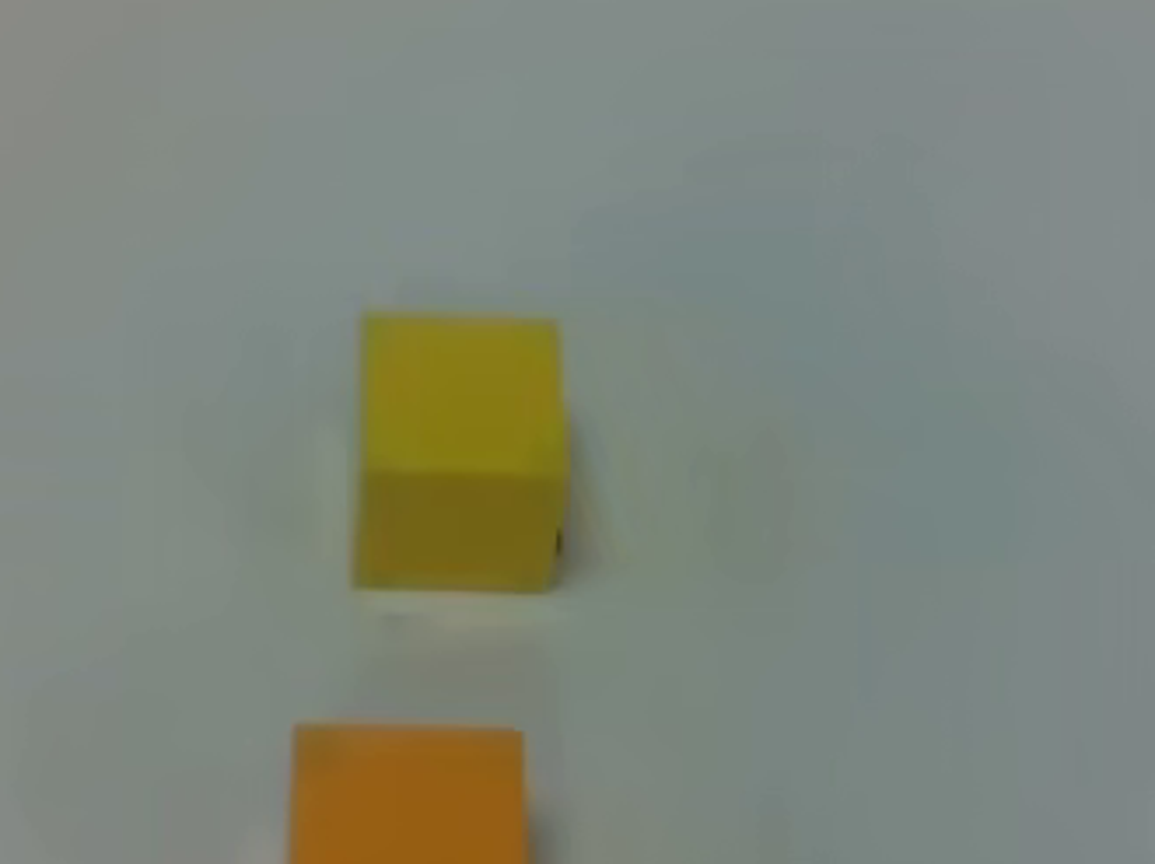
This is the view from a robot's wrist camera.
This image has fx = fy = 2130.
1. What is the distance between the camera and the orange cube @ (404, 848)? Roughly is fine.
I'd say 355 millimeters.
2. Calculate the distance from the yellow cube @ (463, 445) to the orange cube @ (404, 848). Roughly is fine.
About 86 millimeters apart.
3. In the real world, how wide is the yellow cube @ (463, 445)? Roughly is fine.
Somewhere near 40 millimeters.
